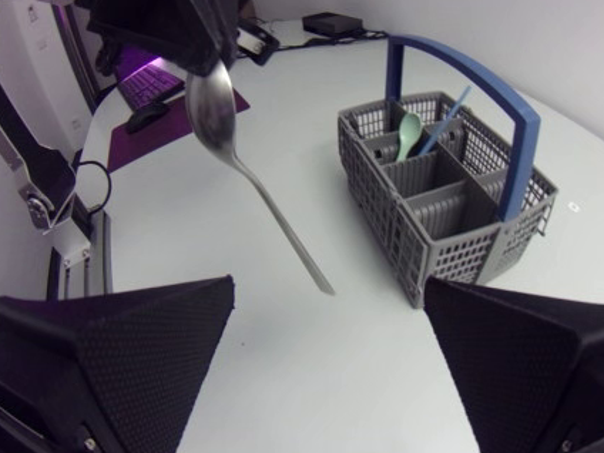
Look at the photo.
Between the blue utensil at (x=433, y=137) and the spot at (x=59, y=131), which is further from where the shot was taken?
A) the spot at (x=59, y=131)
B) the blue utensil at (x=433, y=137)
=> A) the spot at (x=59, y=131)
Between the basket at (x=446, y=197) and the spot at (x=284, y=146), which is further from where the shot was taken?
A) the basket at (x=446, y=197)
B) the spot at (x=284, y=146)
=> B) the spot at (x=284, y=146)
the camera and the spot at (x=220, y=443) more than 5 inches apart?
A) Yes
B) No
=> A) Yes
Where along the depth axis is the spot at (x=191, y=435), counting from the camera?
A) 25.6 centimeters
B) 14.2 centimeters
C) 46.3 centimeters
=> A) 25.6 centimeters
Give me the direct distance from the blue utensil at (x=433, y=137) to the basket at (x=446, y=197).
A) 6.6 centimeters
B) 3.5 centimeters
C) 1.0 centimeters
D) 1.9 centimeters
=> A) 6.6 centimeters
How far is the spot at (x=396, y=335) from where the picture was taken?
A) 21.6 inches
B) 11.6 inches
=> B) 11.6 inches
